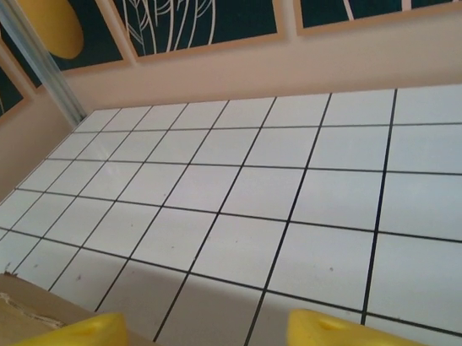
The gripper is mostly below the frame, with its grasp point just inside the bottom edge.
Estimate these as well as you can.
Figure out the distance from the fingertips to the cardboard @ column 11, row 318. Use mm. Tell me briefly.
208 millimetres, roughly.
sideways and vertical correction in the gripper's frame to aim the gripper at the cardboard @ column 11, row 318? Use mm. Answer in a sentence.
The gripper should go 138 millimetres left and 108 millimetres down.
